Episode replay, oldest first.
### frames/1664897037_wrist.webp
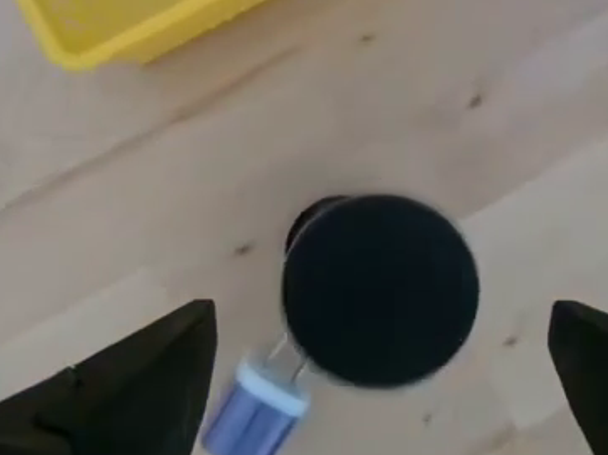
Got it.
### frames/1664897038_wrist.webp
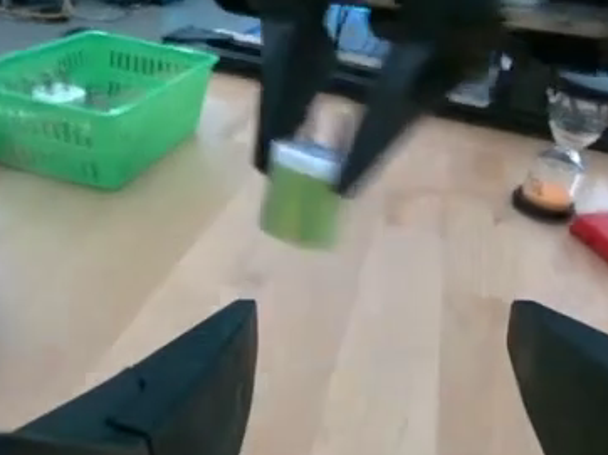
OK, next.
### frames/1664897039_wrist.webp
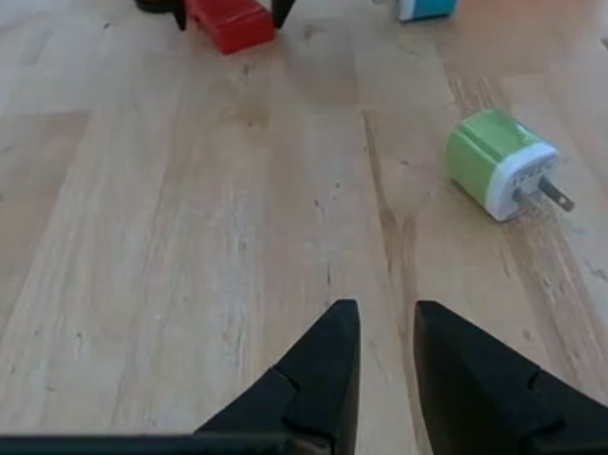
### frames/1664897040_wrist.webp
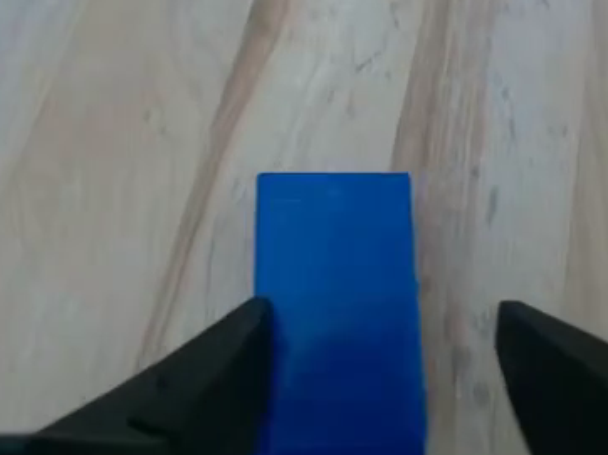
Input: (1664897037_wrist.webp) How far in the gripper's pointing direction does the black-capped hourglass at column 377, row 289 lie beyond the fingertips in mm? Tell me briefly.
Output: About 9 mm along the axis.
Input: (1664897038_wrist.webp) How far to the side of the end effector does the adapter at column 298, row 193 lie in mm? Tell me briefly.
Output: 23 mm to the left, roughly.
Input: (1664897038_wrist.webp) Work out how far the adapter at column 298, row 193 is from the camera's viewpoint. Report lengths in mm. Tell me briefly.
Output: 205 mm.
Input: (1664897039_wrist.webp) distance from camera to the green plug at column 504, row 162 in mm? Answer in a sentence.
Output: It's 199 mm away.
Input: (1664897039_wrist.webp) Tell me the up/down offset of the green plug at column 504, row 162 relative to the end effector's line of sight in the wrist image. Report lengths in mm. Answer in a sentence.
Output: I'd say 9 mm up.
